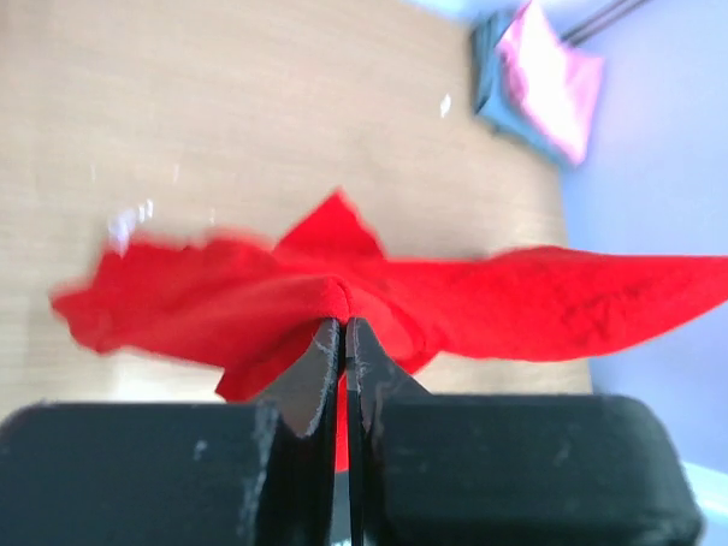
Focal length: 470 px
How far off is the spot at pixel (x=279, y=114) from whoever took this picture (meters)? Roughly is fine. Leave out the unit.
0.60
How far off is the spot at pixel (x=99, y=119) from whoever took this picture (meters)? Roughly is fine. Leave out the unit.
0.47
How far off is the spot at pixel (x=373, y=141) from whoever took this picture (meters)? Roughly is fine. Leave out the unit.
0.68
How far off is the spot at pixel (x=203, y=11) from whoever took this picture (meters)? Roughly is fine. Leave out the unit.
0.57
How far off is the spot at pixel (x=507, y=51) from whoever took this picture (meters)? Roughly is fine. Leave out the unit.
0.84
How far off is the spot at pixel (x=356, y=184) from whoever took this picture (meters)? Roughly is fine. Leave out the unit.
0.65
